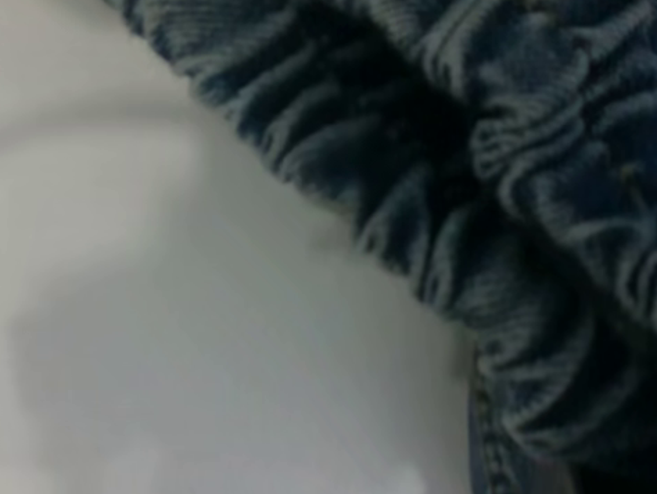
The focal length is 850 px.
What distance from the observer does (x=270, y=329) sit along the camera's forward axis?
0.503ft

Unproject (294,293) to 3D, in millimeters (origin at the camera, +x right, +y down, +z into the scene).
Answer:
(-6, 8, 153)

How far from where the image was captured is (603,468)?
10.7cm

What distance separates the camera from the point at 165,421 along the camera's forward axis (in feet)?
0.501

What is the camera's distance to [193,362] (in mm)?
152

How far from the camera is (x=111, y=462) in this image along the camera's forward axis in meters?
0.152

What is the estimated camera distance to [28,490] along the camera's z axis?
0.151 metres

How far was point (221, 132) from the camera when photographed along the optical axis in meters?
0.148

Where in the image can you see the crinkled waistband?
(526, 154)

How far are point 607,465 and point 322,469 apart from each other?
6.4cm

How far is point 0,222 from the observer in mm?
144

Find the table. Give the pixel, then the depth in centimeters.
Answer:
[68,362], 14.9 centimeters

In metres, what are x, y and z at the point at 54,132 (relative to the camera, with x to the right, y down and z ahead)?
(-0.046, -0.019, 0.144)

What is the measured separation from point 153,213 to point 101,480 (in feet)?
0.163
